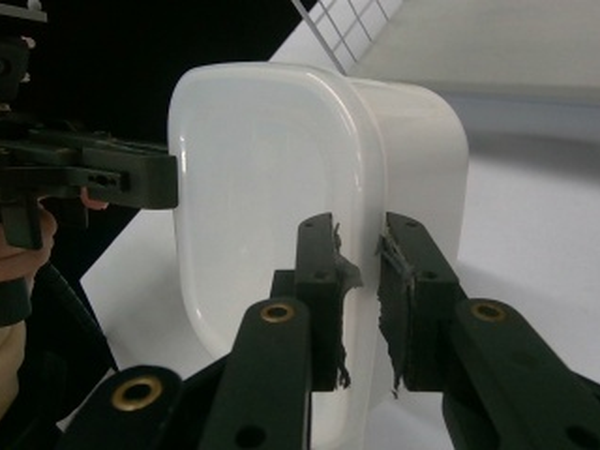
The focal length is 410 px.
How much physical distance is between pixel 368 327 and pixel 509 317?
0.154 ft

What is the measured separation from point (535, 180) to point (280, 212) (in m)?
0.14

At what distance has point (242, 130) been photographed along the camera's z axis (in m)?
0.15

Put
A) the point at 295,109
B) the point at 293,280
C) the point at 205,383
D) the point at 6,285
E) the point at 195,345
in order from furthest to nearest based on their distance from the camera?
1. the point at 195,345
2. the point at 6,285
3. the point at 295,109
4. the point at 293,280
5. the point at 205,383

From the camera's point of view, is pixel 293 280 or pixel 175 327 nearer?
pixel 293 280

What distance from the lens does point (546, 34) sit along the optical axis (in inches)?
8.98

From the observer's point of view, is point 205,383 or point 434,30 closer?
point 205,383

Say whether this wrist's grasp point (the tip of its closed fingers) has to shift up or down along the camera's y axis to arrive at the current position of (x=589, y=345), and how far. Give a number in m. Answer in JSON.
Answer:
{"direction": "down", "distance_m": 0.041}

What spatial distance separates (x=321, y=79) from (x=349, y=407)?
90 millimetres

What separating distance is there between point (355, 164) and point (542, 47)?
0.20m

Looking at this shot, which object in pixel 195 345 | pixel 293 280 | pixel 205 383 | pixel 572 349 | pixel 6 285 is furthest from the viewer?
pixel 195 345

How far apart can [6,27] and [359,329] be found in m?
0.23

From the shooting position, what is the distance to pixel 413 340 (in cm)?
7.4

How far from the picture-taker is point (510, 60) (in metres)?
0.23

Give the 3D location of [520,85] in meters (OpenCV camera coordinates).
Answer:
(0.123, -0.078, 0.220)

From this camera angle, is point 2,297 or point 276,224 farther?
point 2,297

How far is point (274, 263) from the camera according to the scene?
6.42 inches

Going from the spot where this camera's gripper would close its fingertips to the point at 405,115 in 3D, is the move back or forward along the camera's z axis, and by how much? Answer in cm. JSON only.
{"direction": "forward", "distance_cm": 2.7}

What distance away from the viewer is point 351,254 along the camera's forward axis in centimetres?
10.2

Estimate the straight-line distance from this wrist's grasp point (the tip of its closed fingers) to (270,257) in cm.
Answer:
5.9

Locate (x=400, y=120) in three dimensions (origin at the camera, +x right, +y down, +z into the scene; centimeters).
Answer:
(3.3, -3.4, 13.3)

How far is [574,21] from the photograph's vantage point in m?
0.22

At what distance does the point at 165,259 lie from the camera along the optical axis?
14.53 inches

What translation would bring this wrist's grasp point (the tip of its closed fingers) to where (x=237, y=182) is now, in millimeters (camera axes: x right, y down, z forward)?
(-40, -23, 54)

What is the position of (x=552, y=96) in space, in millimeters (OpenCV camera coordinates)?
(136, -69, 211)

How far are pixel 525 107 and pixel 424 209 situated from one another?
0.13 metres

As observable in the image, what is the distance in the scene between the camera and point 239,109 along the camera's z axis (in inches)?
6.06
